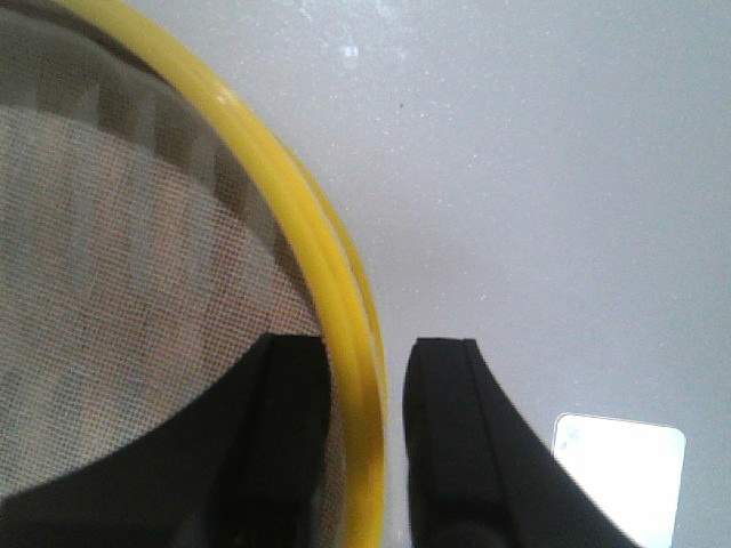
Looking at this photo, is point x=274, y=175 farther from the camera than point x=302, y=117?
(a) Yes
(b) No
b
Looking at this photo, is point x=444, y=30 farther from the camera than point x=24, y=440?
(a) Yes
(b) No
a
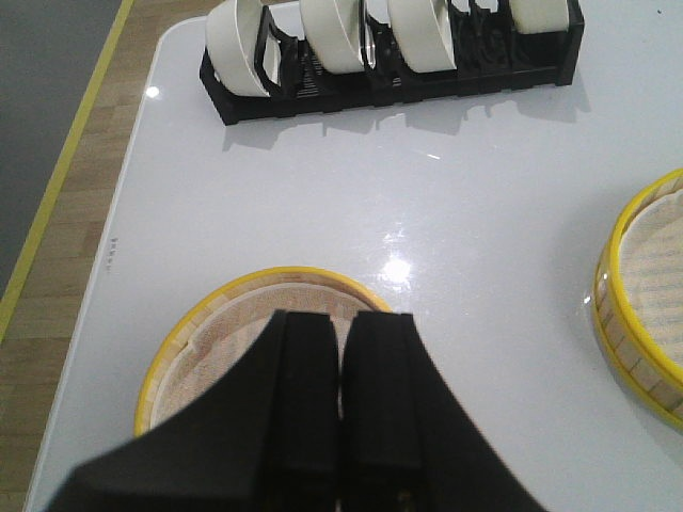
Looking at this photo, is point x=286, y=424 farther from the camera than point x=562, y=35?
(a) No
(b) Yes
a
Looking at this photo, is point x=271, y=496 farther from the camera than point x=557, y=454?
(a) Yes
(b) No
b
